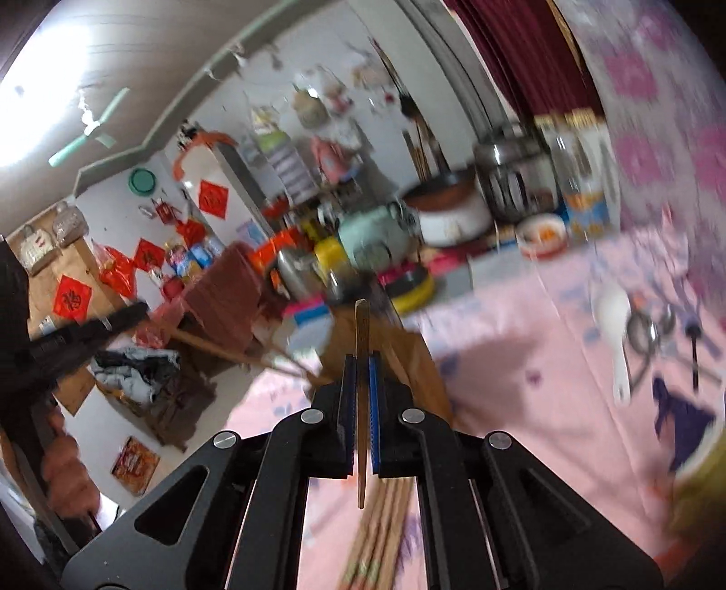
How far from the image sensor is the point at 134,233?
6.639 ft

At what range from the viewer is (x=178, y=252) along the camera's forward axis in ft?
5.214

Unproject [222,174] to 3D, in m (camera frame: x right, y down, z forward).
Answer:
(-1.229, -1.006, 2.056)

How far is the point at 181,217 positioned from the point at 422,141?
8.425 ft

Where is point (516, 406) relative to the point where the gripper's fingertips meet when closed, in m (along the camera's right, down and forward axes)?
(0.190, 0.109, 0.161)

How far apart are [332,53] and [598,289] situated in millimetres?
2409

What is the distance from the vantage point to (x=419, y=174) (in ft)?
7.047

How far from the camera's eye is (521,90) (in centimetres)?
60.3

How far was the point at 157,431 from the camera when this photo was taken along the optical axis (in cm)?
146.0

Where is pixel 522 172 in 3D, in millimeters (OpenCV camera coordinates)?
(426, -315, 612)

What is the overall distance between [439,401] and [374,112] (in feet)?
7.406

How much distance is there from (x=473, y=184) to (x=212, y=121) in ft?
8.682

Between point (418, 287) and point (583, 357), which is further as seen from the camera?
point (418, 287)

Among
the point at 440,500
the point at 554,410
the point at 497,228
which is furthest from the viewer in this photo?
the point at 497,228

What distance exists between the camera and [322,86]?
183.7 cm

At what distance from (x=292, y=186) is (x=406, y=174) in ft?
3.109

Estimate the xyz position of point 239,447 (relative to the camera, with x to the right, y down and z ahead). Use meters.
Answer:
(-0.035, 0.045, 0.065)

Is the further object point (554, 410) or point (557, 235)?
point (557, 235)

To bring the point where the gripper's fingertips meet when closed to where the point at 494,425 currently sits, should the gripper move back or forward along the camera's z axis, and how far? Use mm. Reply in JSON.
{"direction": "forward", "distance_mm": 155}

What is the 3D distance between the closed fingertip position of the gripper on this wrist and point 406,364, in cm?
19.5

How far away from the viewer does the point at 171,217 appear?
2.440 meters

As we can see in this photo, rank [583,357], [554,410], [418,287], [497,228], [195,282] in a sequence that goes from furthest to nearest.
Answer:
[195,282]
[497,228]
[418,287]
[583,357]
[554,410]

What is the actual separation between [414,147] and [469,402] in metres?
2.157

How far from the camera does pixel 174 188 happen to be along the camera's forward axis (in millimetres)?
2442

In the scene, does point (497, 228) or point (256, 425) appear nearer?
point (256, 425)

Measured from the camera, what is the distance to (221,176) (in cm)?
206.6

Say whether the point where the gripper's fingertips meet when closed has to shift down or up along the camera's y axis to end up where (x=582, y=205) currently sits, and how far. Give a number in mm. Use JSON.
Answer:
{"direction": "up", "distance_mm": 212}
